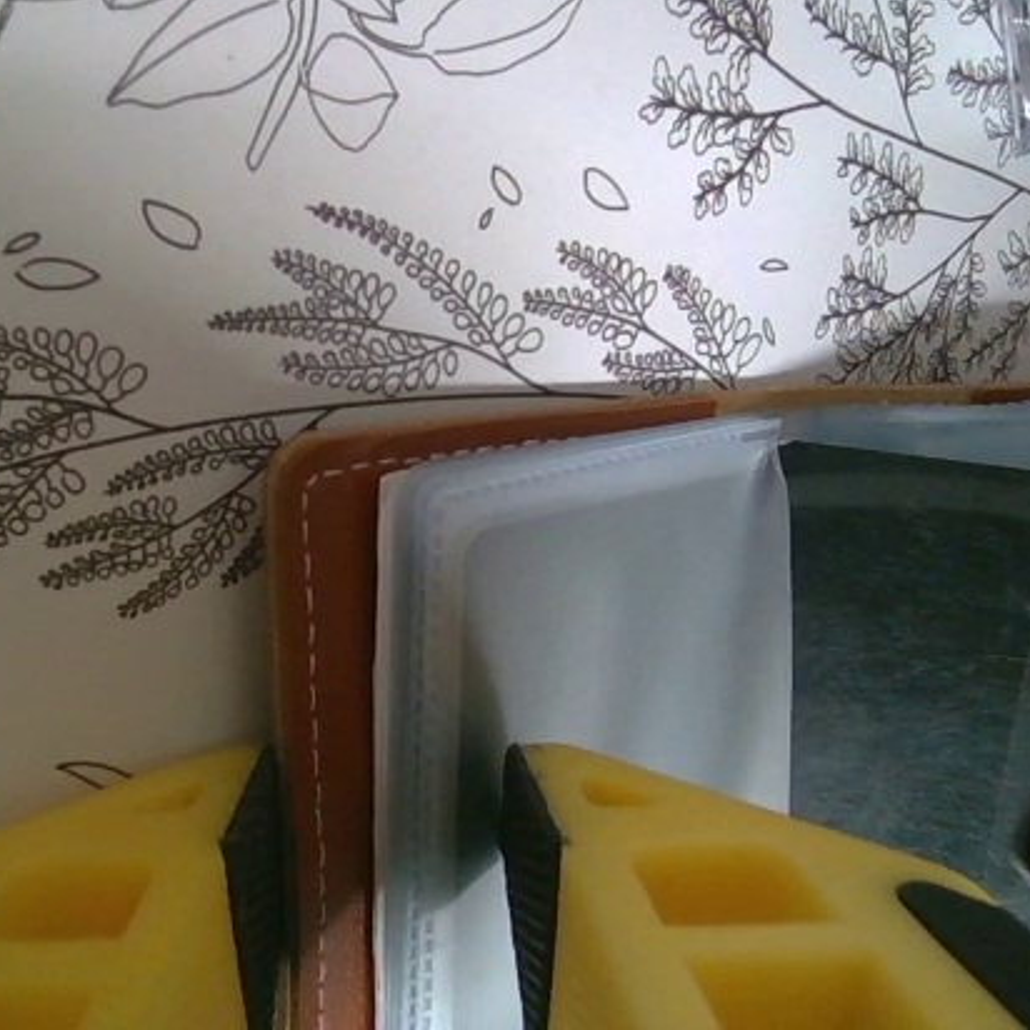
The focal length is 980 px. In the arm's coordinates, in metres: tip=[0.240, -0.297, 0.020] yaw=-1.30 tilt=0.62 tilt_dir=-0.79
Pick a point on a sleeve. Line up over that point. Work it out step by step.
Sleeve: pixel (568, 581)
Spot straight below the gripper: (394, 788)
Gap right in the image ≈ 0.019 m
Gap up in the image ≈ 0.019 m
Image right, in the arm's axes = (cos(yaw), sin(yaw)) = (cos(-1.30), sin(-1.30)) = (0.267, -0.964)
Image up, in the arm's axes = (-sin(yaw), cos(yaw)) = (0.964, 0.267)
Move = gap right · image right + gap up · image up = 0.019 · (0.267, -0.964) + 0.019 · (0.964, 0.267) = (0.023, -0.013) m
New position = tip + move = (0.240, -0.297) + (0.023, -0.013) = (0.263, -0.310) m
Length of the move = √(0.023² + (-0.013)²) = 0.026 m
Lined up before moving (within 0.02 m)? 0.026 ≥ 0.02, so no
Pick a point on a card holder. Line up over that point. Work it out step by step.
Card holder: pixel (326, 658)
Spot straight below the gripper: (394, 788)
Gap right in the image ≈ -0.009 m
Gap up in the image ≈ 0.017 m
Image right, in the arm's axes = (cos(yaw), sin(yaw)) = (cos(-1.30), sin(-1.30)) = (0.267, -0.964)
Image up, in the arm's axes = (-sin(yaw), cos(yaw)) = (0.964, 0.267)
Move = gap right · image right + gap up · image up = -0.009 · (0.267, -0.964) + 0.017 · (0.964, 0.267) = (0.014, 0.013) m
New position = tip + move = (0.240, -0.297) + (0.014, 0.013) = (0.254, -0.284) m
Length of the move = √(0.014² + 0.013²) = 0.019 m
Lined up before moving (within 0.02 m)? 0.019 < 0.02, so yes
